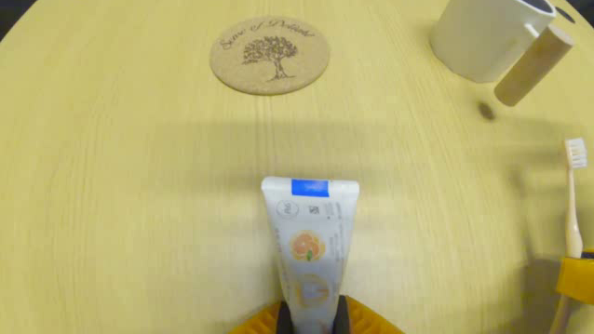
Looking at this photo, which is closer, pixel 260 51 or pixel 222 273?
pixel 222 273

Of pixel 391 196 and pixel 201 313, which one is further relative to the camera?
pixel 391 196

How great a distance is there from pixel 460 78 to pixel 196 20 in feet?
0.795

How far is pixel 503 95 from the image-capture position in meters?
0.173

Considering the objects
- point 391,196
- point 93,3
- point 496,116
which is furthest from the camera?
point 93,3

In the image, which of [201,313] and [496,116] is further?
[496,116]

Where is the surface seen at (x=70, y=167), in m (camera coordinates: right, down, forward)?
(-0.164, 0.000, 0.170)

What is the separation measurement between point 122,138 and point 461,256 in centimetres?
24.0

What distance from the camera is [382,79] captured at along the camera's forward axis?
8.27 inches

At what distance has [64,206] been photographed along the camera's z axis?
0.159 metres

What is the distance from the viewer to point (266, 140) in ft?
0.601

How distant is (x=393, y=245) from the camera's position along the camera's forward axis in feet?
0.525

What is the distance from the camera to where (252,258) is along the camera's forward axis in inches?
6.06

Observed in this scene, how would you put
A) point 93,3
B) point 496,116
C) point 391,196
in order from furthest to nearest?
point 93,3 → point 496,116 → point 391,196

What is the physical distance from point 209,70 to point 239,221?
0.423 feet

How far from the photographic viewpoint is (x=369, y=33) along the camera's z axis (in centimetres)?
23.4

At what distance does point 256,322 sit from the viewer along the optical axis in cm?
11.2

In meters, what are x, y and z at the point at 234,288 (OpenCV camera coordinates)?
(-0.035, 0.074, 0.146)

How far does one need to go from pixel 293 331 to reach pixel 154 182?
0.125 meters

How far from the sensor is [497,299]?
0.146 metres

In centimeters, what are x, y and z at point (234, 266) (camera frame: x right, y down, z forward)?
(-3.5, 6.1, 15.1)

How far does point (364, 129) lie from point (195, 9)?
8.35 inches

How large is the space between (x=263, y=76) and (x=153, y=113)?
0.083 meters
